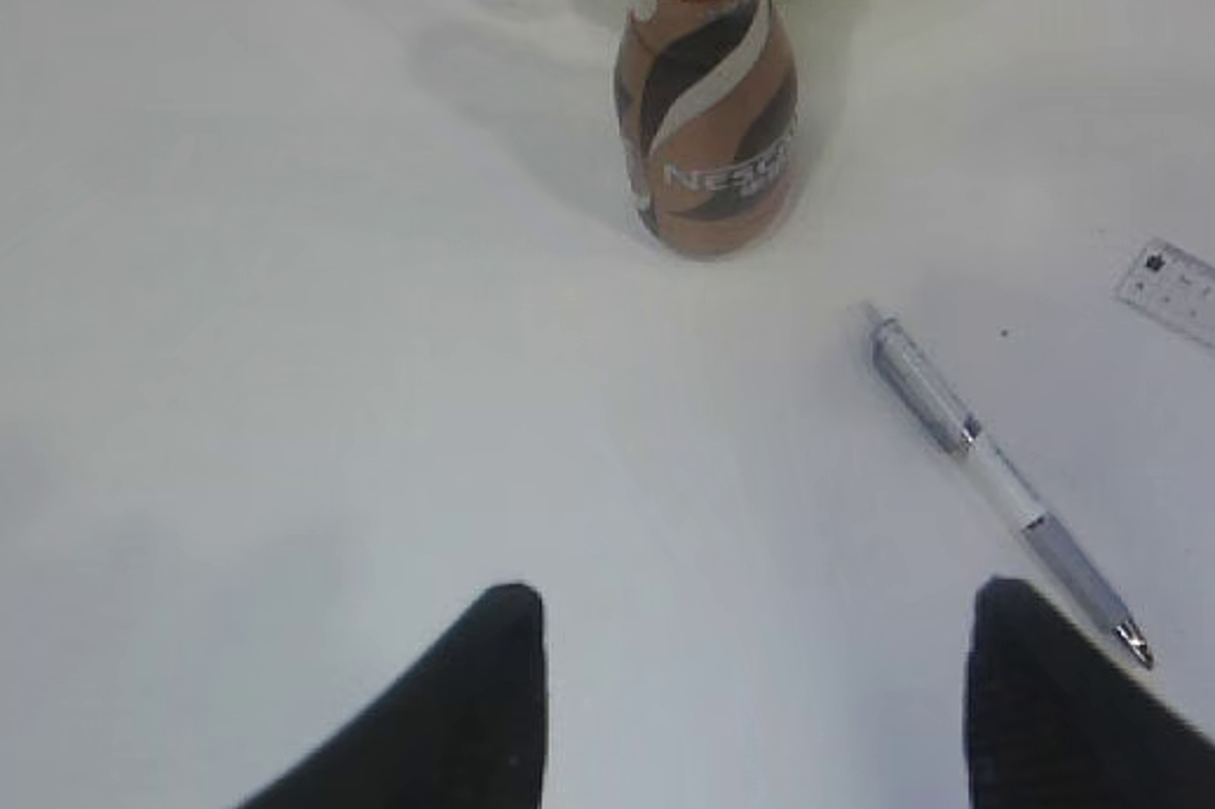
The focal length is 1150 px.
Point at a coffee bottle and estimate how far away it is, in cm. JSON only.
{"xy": [702, 59], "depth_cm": 31.4}
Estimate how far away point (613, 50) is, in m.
0.447
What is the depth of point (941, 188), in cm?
42.5
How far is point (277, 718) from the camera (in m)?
0.360
